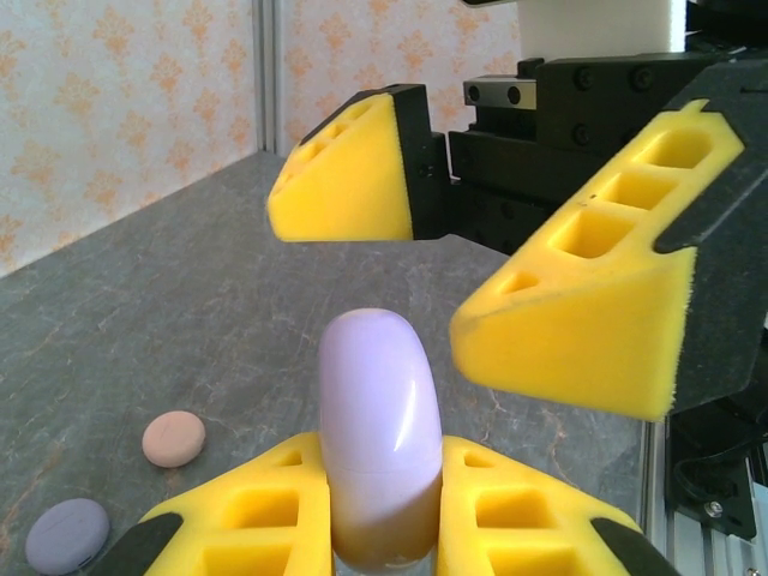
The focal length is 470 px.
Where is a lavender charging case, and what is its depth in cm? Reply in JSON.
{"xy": [378, 397], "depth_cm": 7.2}
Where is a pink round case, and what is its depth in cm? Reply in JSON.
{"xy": [174, 438], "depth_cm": 39.1}
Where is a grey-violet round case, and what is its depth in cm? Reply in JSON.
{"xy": [67, 535], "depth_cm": 32.4}
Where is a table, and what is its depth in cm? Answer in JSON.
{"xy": [181, 312], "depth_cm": 53.2}
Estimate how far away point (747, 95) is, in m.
0.084
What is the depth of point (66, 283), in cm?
54.5
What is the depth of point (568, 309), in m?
0.075
